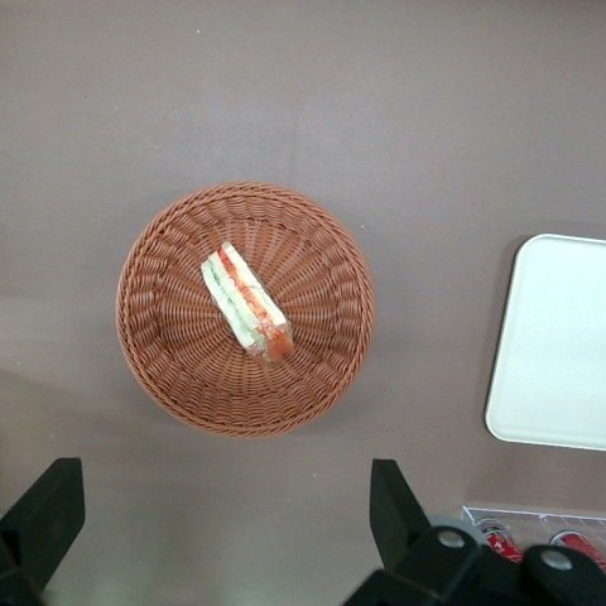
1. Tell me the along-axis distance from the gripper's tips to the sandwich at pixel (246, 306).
34.6 cm.
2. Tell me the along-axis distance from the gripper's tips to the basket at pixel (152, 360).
41.6 cm.
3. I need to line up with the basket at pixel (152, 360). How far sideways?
Left by 12.3 cm.
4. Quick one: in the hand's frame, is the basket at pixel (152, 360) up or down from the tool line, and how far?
Down by 7.8 cm.
